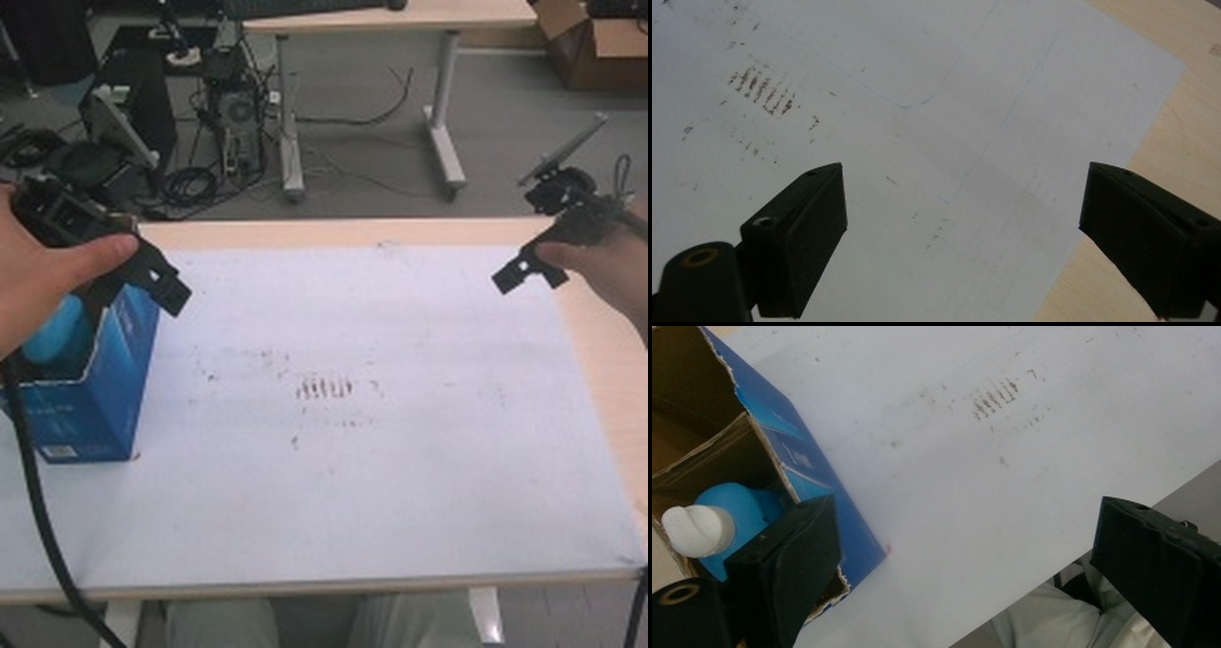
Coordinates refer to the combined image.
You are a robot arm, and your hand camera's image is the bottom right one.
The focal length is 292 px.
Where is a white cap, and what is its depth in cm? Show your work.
Position in the image: (695, 527)
Edge pixels: (698, 505), (698, 557)
Span in the image = 557 - 505 = 52 px
Real span ~ 3.2 cm
Depth = focal length * real span / span in the image = 292 * 3.2 / 52 = 18.0 cm
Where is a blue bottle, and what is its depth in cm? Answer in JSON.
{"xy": [738, 503], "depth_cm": 20.4}
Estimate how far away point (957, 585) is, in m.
0.37
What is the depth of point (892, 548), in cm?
37.3
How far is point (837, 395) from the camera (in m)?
0.39
